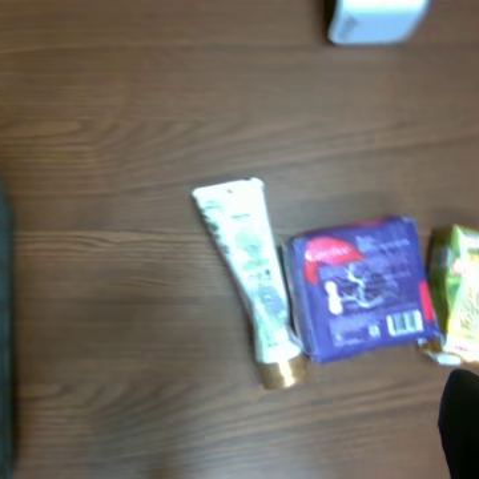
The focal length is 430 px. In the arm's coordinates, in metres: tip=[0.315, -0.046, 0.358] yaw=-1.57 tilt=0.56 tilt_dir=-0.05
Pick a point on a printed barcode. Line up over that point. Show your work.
Printed barcode: at (405, 321)
Spot straight below the gripper: (193, 308)
Error right in the image ≈ 0.200 m
Error up in the image ≈ -0.007 m
Image right, in the arm's axes = (cos(yaw), sin(yaw)) = (cos(-1.57), sin(-1.57)) = (0.001, -1.000)
Image up, in the arm's axes = (-sin(yaw), cos(yaw)) = (1.000, 0.001)
Move = error right × image right + error up × image up = 0.200 × (0.001, -1.000) + (-0.007) × (1.000, 0.001) = (-0.007, -0.200) m
Goal = tip + move = (0.315, -0.046) + (-0.007, -0.200) = (0.308, -0.246) m
Distance to move = √((-0.007)² + (-0.200)²) = 0.200 m
Already lined up (within 0.02 m)? 0.200 ≥ 0.02, so no
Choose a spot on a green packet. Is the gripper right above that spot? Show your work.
Green packet: at (466, 248)
Spot straight below the gripper: (193, 308)
Error right in the image ≈ 0.269 m
Error up in the image ≈ 0.064 m
Image right, in the arm's axes = (cos(yaw), sin(yaw)) = (cos(-1.57), sin(-1.57)) = (0.001, -1.000)
Image up, in the arm's axes = (-sin(yaw), cos(yaw)) = (1.000, 0.001)
Move = error right × image right + error up × image up = 0.269 × (0.001, -1.000) + 0.064 × (1.000, 0.001) = (0.064, -0.269) m
Goal = tip + move = (0.315, -0.046) + (0.064, -0.269) = (0.379, -0.315) m
Distance to move = √(0.064² + (-0.269)²) = 0.277 m
Lined up (within 0.02 m)? 0.277 ≥ 0.02, so no
